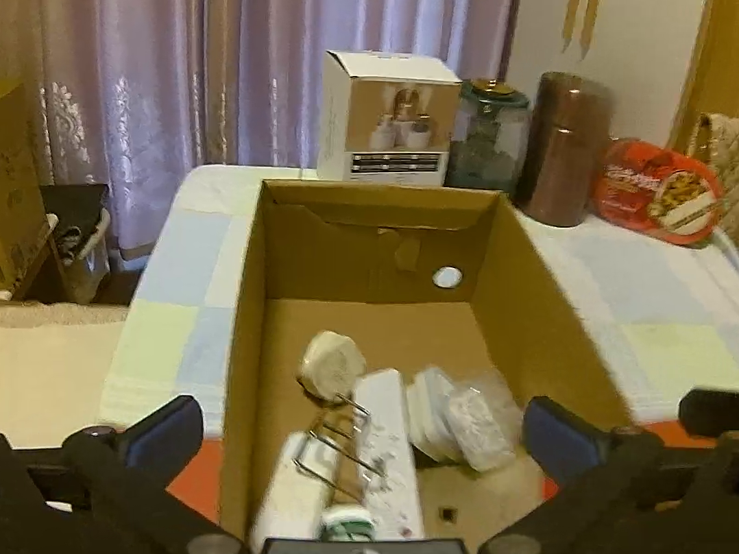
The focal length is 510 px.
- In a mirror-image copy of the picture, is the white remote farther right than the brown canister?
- Yes
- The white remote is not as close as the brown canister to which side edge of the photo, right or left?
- Right
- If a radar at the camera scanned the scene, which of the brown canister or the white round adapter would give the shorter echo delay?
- The white round adapter
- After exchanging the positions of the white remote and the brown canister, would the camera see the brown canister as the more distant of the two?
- No
